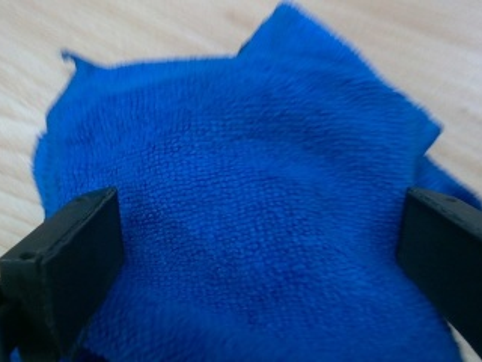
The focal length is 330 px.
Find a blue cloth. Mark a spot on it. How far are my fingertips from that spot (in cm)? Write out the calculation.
Where the fingertips would meet: at (257, 199), depth ≈ 11.2 cm
Blue cloth: at (256, 147), depth ≈ 9.9 cm
Forward = object depth - fingertip depth = 9.9 - 11.2 = -1.3 cm
Right of the fingertips ≈ -0.1 cm
Down from the fingertips ≈ -1.7 cm
Straight-line distance = sqrt(forward^2 + right^2 + down^2) = sqrt((-1.3)^2 + (-0.1)^2 + (-1.7)^2) = 2.1 cm
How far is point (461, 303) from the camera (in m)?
0.070
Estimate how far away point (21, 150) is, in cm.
13.2
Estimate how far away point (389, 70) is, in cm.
15.0
